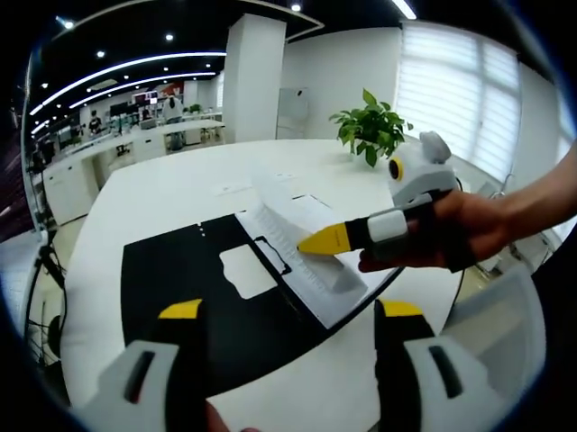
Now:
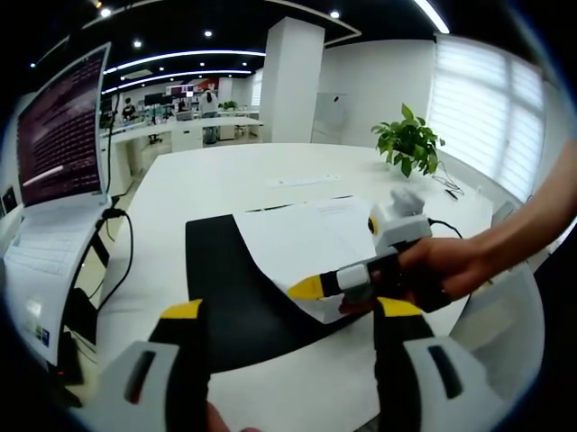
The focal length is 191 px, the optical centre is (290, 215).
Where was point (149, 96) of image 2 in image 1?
[114, 107]
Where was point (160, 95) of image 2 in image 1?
[126, 105]
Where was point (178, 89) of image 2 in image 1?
[141, 97]
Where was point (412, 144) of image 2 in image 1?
[376, 131]
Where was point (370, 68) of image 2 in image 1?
[333, 60]
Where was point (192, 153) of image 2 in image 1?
[149, 163]
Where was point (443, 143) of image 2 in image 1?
[410, 127]
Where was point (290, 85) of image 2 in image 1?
[252, 83]
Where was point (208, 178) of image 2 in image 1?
[154, 192]
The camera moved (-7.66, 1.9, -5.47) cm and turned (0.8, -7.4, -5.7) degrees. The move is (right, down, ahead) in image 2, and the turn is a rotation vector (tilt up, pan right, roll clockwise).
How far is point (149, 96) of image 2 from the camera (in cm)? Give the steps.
Match in image 1: (114, 107)
Lens distortion: too large to triangulate
Depth by eye ≈ 332.6 cm
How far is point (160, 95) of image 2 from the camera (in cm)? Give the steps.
Match in image 1: (126, 105)
Lens distortion: too large to triangulate
Depth by eye ≈ 354.2 cm
